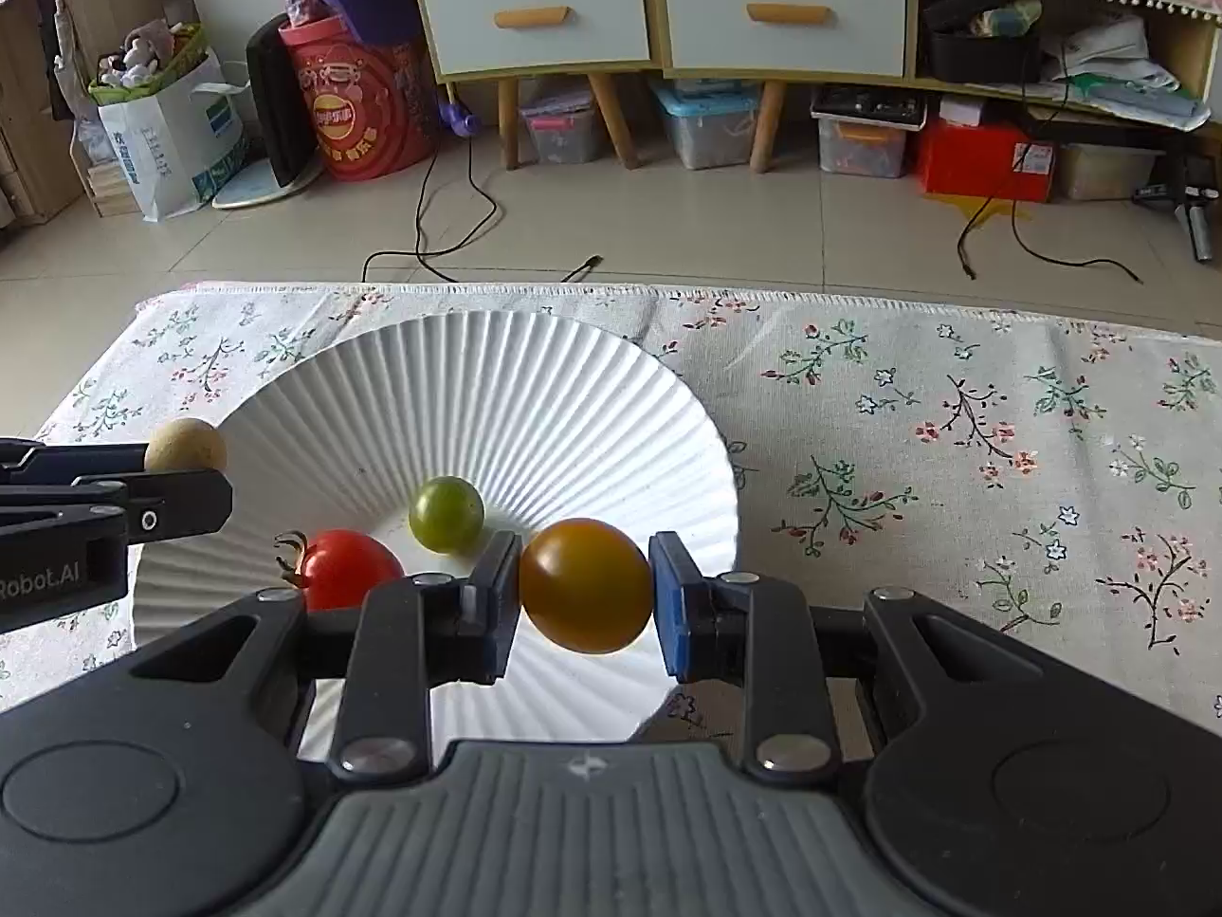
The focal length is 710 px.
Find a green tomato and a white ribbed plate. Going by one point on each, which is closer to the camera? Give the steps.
Green tomato: pixel (446, 511), depth ≈ 23.8 cm
White ribbed plate: pixel (495, 386), depth ≈ 27.9 cm
Depths: 23.8 < 27.9
Answer: green tomato
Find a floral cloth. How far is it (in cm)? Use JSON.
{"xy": [1015, 460], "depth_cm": 24.8}
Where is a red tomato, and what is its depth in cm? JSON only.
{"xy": [347, 566], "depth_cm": 21.1}
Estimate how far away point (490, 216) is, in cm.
112.4
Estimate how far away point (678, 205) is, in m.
1.079
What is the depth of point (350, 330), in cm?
37.1
